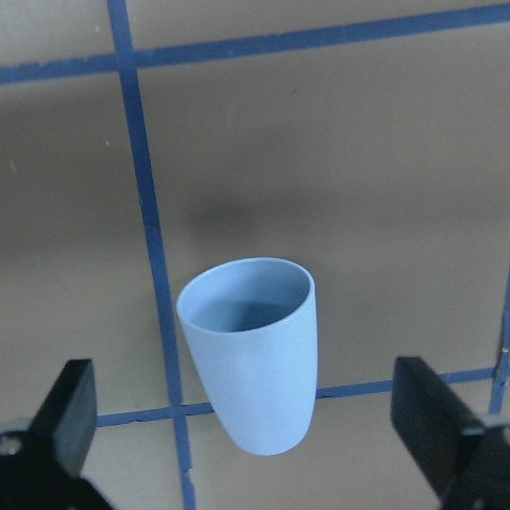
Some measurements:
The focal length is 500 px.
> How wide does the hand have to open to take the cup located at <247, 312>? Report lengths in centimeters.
7.0 cm.
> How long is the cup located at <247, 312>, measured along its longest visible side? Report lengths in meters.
0.117 m.
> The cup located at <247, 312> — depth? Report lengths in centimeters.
32.4 cm.
